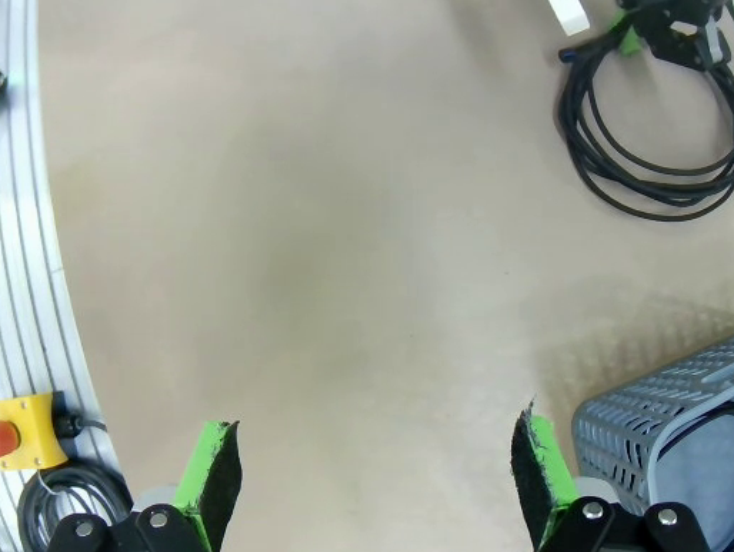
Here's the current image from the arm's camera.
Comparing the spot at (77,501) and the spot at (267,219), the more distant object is the spot at (77,501).
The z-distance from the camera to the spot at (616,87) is 13in.
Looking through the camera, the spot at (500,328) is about 13in away.
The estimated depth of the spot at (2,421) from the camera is 16in.
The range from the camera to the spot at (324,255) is 13in.
